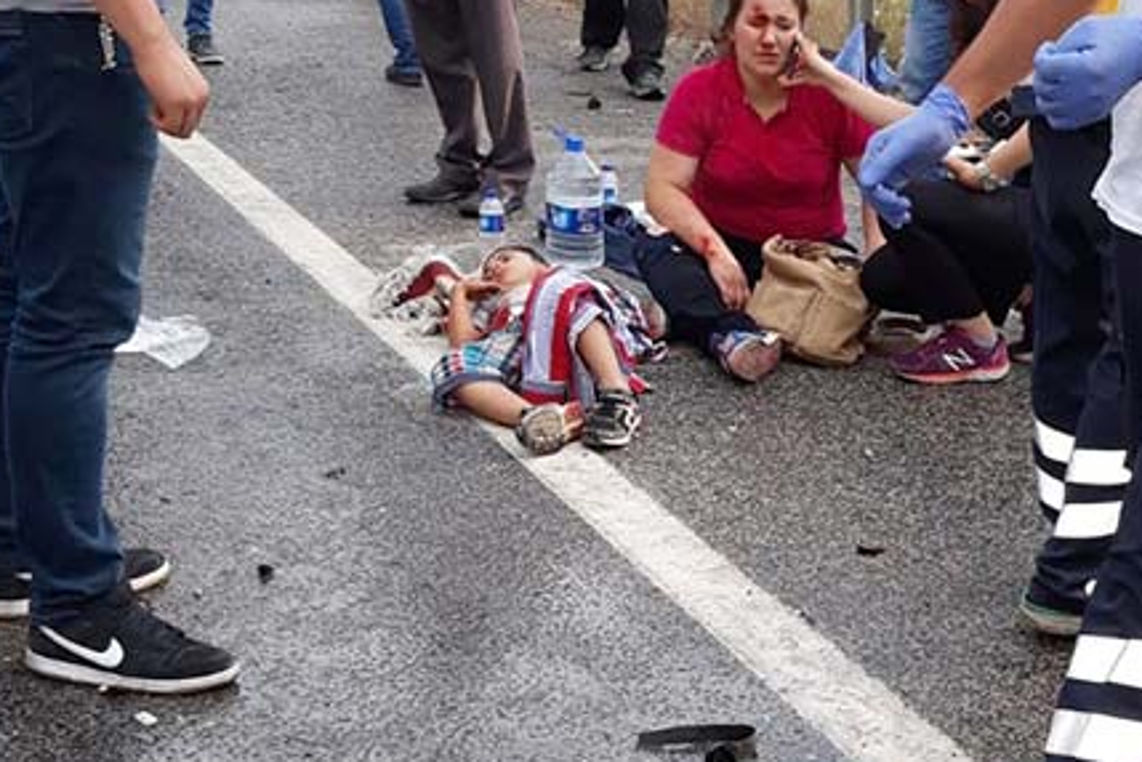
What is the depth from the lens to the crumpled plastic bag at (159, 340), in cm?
550.6
